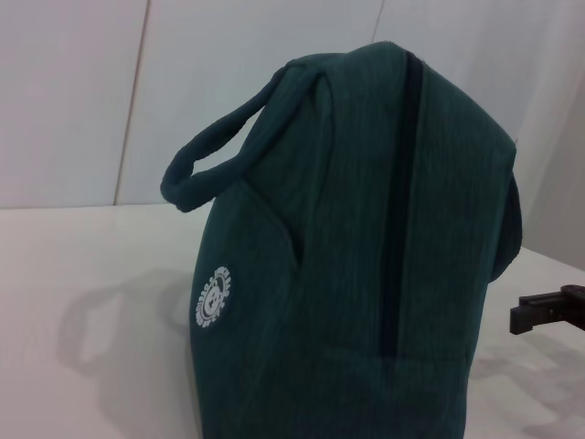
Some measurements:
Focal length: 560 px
the wall at pixel 74,91 further from lens than the point at 570,273
=> no
From the camera, how far is the point at 78,125? Answer in m. Tell me briefly.
=> 0.509 metres from the camera.
Which sits further from the lens, the point at 510,106 or the point at 318,17? Answer in a sentence.
=> The point at 510,106 is further away.
Camera-to-point at 335,51 range? Answer in m. Answer in a sentence.
=> I'd estimate 0.725 metres.
Please compute the straight-line distance between the wall at pixel 74,91 and the point at 270,61. Answer in m. Tell me briefly.
=> roughly 0.238 metres
